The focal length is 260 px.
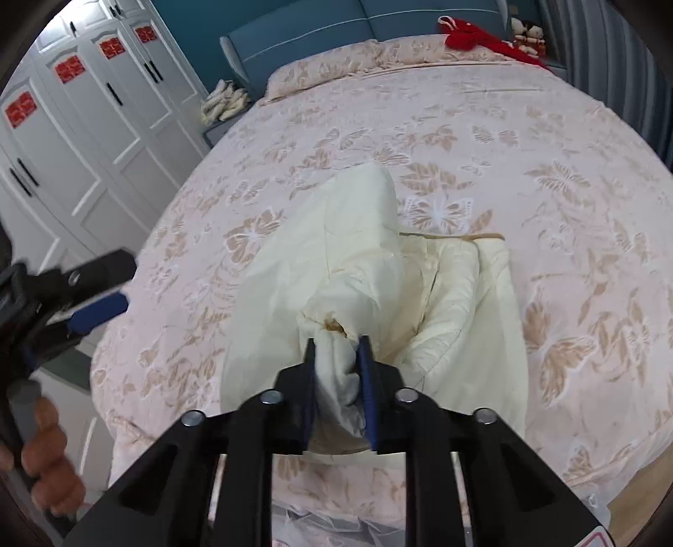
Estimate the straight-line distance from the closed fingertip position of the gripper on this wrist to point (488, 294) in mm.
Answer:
174

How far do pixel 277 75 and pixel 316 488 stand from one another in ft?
5.64

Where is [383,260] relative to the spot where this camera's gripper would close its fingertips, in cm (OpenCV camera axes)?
(2.7, -5.1, 3.0)

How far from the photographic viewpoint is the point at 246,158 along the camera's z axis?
29.79 inches

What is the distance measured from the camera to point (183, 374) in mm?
353

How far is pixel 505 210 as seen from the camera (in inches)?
12.88

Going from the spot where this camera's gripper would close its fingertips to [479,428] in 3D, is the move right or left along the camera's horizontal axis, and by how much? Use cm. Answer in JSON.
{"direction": "right", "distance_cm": 4.0}

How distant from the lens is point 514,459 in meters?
0.05

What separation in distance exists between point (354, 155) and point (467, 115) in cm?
33.8

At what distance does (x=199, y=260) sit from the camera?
511 mm

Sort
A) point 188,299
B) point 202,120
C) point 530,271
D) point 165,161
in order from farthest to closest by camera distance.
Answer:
1. point 202,120
2. point 165,161
3. point 188,299
4. point 530,271

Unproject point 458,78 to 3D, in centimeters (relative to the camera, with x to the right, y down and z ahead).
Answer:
(47.7, -81.4, 71.5)

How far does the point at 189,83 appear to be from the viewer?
1397 mm

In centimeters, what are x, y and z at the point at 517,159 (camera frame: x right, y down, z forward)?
(35.0, -24.2, 37.7)

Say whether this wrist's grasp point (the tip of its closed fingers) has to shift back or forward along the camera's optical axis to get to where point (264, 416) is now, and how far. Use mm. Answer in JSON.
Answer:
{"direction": "back", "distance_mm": 62}

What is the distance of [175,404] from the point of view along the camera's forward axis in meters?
0.32

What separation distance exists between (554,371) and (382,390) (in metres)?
0.25

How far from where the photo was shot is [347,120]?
674 millimetres

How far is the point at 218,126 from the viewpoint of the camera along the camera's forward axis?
61.56 inches

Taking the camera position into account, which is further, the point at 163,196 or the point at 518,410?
the point at 163,196

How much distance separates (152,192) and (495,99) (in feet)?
5.80

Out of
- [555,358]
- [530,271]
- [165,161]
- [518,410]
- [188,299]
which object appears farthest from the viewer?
[165,161]

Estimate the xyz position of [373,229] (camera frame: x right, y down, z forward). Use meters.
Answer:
(0.025, -0.038, 0.180)

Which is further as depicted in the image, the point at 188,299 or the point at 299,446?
the point at 188,299

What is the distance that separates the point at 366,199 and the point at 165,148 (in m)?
1.82

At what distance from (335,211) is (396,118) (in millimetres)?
558

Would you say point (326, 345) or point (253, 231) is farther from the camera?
point (253, 231)
